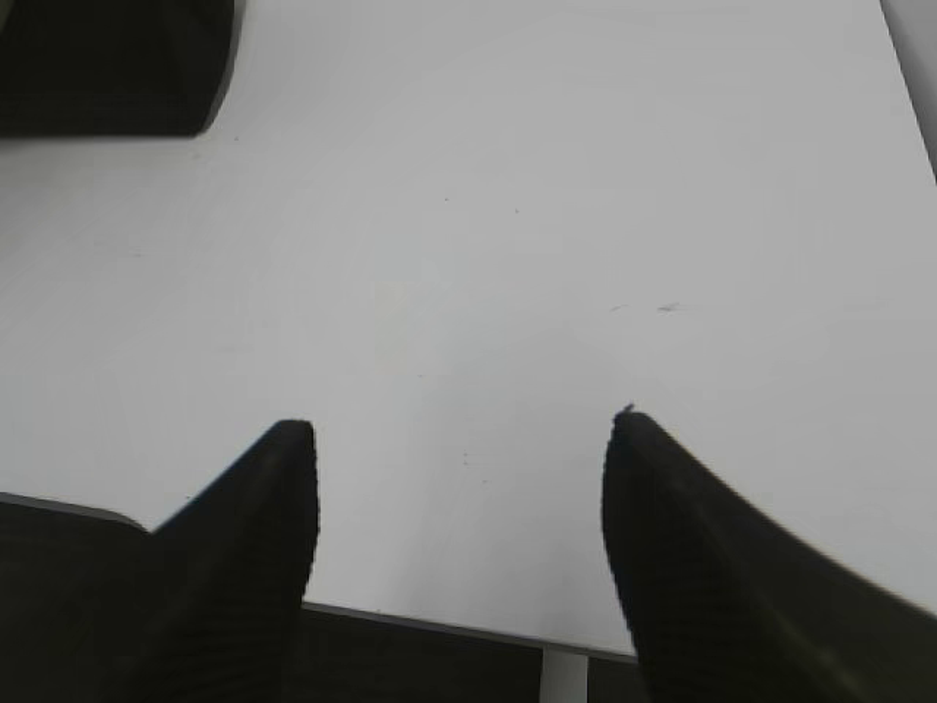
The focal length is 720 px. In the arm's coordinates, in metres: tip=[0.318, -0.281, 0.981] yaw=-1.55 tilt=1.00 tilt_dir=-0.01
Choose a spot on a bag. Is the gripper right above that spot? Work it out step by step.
Bag: at (110, 60)
Where the gripper would land: (431, 667)
Offset right in the picture ≈ -0.184 m
Offset up in the picture ≈ 0.304 m
Picture right, in the arm's axes = (cos(yaw), sin(yaw)) = (cos(-1.55), sin(-1.55)) = (0.021, -1.000)
Picture up, in the arm's axes = (-sin(yaw), cos(yaw)) = (1.000, 0.021)
Move = offset right * picture right + offset up * picture up = -0.184 * (0.021, -1.000) + 0.304 * (1.000, 0.021) = (0.300, 0.190) m
Goal = tip + move = (0.318, -0.281) + (0.300, 0.190) = (0.618, -0.091) m
Length of the move = sqrt(0.300^2 + 0.190^2) = 0.355 m
Lined up (within 0.02 m)? 0.355 >= 0.02, so no
